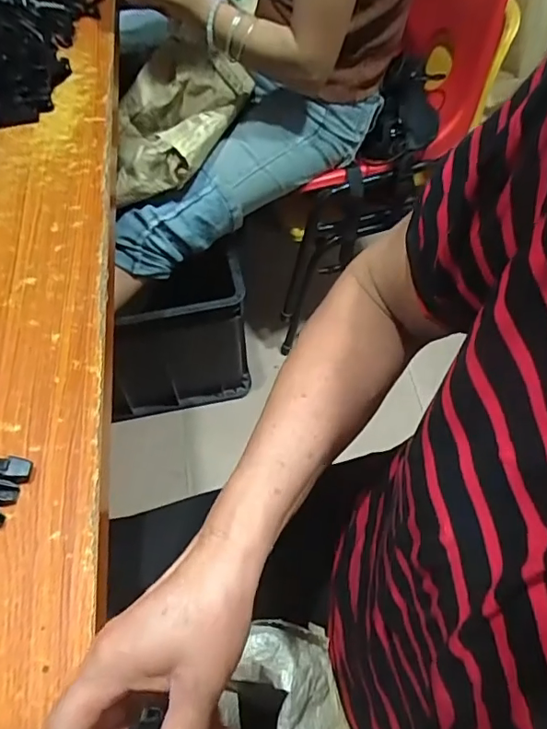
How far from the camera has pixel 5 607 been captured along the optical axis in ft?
1.112

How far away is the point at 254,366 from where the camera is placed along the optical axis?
113.0 cm

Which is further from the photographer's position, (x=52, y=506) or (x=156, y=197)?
(x=156, y=197)

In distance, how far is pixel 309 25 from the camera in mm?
813

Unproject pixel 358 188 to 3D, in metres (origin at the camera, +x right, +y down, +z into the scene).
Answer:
(0.138, -0.286, 0.873)

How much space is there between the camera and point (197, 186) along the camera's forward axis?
0.797 metres

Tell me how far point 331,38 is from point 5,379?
2.450 feet

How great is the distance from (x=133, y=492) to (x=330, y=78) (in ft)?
2.545

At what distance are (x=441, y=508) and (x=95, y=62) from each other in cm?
73.0

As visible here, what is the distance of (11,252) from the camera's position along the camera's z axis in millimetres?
520

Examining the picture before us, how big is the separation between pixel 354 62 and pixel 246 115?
0.581 feet

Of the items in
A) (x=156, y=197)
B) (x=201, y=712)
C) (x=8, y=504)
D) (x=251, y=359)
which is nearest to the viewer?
(x=201, y=712)

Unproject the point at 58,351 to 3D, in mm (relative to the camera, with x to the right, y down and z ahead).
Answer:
(-188, -11, 456)

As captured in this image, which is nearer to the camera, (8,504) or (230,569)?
(230,569)

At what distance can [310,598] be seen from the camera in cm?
71.6

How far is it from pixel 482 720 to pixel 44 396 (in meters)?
0.371

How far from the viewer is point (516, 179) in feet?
0.762

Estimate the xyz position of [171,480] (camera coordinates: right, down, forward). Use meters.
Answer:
(-0.204, 0.234, 1.034)

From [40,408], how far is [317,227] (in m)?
0.635

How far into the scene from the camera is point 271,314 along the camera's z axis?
116.4 cm

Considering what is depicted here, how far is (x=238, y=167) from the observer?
0.792 metres

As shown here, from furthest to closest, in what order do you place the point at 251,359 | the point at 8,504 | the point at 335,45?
1. the point at 251,359
2. the point at 335,45
3. the point at 8,504

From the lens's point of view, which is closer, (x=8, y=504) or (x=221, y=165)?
(x=8, y=504)
